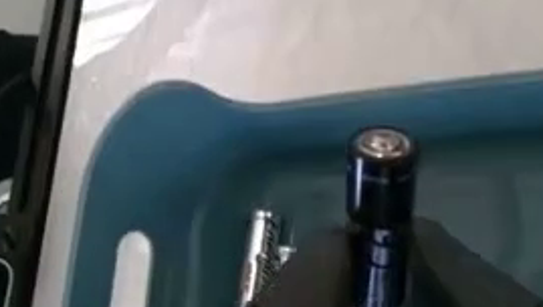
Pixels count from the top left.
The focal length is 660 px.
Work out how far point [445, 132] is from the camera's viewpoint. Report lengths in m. 0.164 m
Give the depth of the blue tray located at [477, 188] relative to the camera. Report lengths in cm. 16.9 cm
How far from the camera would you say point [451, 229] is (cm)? 17.0 cm
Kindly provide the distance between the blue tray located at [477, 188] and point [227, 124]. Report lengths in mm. 68 mm
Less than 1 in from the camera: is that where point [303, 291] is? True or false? false
